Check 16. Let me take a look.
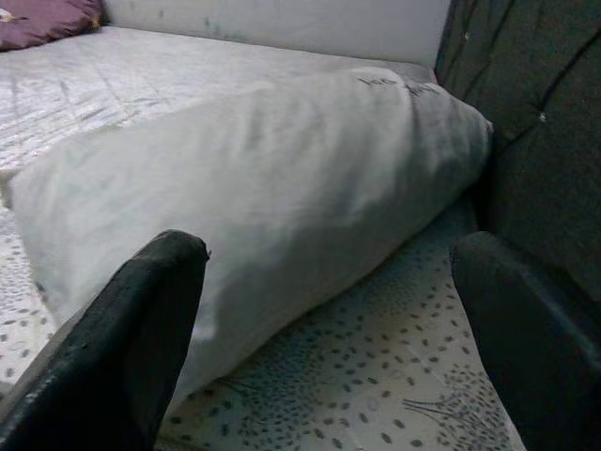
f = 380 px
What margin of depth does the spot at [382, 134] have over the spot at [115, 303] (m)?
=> Around 0.333 m.
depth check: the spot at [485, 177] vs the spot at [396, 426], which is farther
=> The spot at [485, 177].
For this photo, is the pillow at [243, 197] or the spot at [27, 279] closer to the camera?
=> The pillow at [243, 197].
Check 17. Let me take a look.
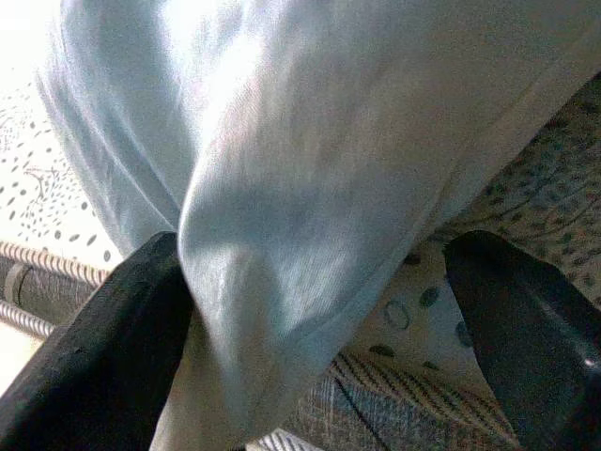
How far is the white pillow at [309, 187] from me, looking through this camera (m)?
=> Around 0.066 m.
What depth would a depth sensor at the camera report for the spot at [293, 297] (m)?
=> Around 0.071 m.
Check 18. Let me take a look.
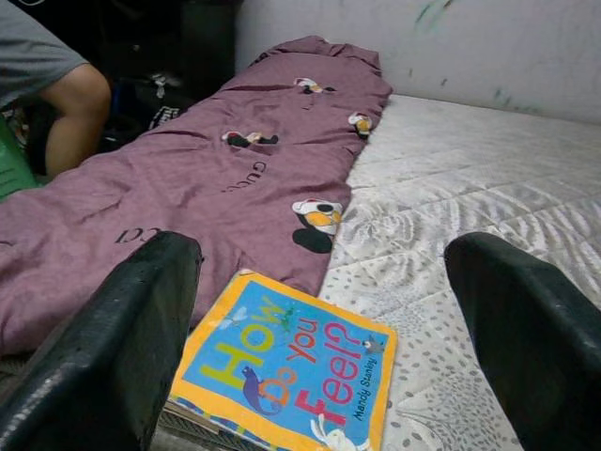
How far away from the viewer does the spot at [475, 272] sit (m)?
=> Around 0.089 m.
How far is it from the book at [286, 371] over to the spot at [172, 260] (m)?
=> Around 0.296 m.
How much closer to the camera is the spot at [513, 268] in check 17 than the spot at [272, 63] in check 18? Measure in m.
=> 1.224 m.
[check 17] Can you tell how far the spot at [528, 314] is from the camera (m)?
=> Around 0.068 m.
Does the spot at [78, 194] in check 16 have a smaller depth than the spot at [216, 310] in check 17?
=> No.
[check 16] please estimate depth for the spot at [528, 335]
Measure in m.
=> Around 0.072 m.
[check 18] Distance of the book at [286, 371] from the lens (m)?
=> Around 0.347 m.
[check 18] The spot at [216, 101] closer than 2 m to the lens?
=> Yes.
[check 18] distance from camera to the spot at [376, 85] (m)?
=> Around 1.238 m.
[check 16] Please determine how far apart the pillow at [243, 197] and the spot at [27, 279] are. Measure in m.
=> Around 0.279 m.
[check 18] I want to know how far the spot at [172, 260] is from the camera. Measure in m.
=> Around 0.080 m.
